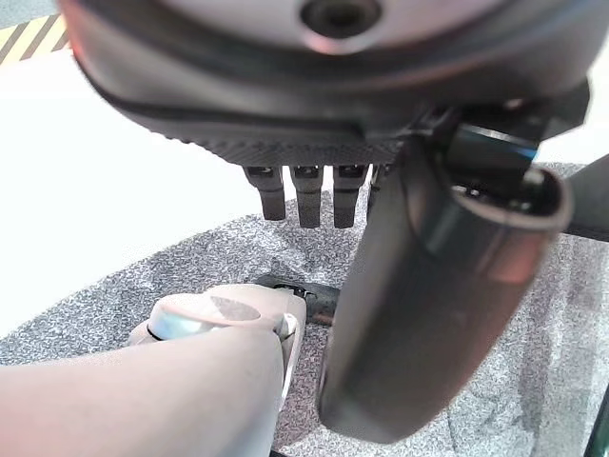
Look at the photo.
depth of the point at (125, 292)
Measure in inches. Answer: About 18.6 inches.
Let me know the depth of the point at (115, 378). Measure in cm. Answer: About 8.6 centimetres.
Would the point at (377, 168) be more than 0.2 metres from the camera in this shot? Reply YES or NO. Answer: NO.
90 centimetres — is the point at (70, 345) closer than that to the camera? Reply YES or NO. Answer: YES.
